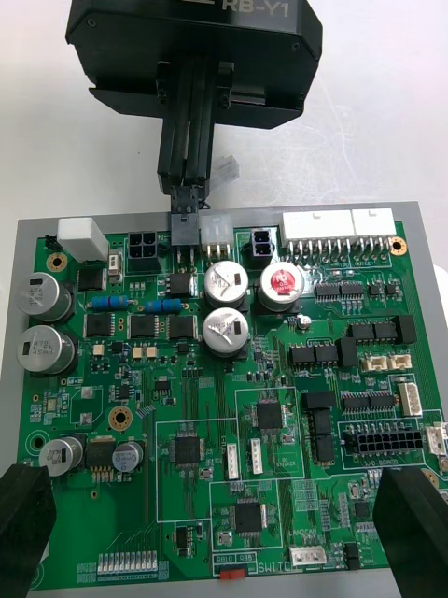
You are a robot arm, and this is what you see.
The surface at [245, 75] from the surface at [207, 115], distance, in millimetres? 34mm.
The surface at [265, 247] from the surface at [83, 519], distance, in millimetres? 128mm.
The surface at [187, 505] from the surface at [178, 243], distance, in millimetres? 103mm.
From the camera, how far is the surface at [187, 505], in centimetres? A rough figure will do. 14cm.
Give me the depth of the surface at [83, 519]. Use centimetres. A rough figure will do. 14cm.
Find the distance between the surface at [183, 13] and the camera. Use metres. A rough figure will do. 0.15m.
